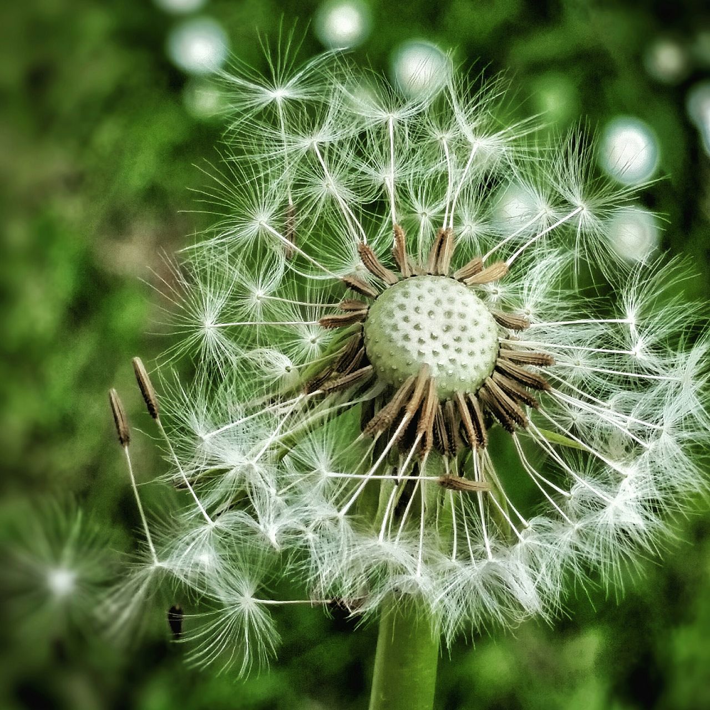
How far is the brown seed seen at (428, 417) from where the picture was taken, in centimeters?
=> approx. 5.8 cm
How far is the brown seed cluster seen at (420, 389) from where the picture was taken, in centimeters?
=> approx. 5.8 cm
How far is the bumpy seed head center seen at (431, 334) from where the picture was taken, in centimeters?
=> approx. 5.9 cm
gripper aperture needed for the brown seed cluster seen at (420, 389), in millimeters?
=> approx. 11 mm
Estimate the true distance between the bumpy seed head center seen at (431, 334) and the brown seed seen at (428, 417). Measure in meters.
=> approx. 0.004 m
